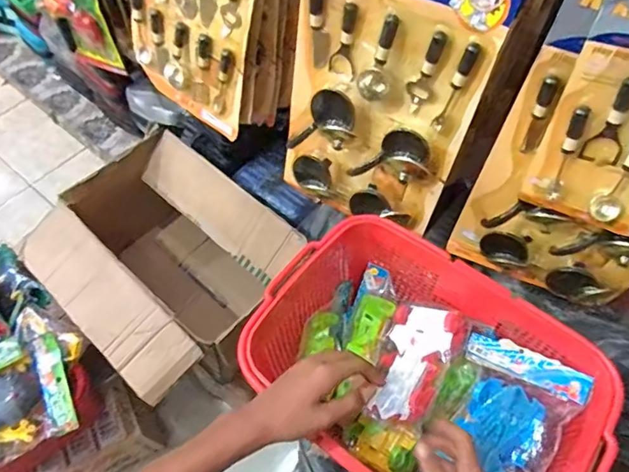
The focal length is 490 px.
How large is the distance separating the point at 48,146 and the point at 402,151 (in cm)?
153.1

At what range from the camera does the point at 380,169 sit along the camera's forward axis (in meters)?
0.814

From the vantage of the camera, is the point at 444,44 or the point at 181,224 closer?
the point at 444,44

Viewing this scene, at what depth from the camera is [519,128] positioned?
26.29 inches

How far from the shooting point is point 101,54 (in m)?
1.234

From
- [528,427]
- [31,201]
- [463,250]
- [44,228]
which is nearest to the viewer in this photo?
[528,427]

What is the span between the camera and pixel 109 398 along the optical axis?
3.647 ft

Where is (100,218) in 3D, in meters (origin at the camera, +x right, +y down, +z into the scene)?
(-0.501, -0.042, 1.139)

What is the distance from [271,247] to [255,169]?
264 mm

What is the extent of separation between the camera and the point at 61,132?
180.2 cm

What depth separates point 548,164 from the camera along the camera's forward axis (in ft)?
2.098

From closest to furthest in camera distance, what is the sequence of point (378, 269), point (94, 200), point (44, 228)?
point (378, 269) < point (44, 228) < point (94, 200)

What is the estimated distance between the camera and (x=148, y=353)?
2.956 feet

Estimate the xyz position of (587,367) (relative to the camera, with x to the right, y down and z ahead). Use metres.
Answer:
(0.327, 0.158, 0.585)

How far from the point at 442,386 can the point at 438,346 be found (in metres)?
0.062

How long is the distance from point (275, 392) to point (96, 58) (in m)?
1.098

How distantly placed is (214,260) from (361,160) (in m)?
0.631

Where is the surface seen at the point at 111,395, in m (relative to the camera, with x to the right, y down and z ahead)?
(-0.464, 0.365, 1.111)

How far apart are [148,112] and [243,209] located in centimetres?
58.0

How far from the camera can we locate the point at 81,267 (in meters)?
0.959

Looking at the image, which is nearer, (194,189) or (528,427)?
(528,427)

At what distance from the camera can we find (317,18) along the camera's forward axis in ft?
2.266

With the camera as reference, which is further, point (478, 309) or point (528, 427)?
point (478, 309)
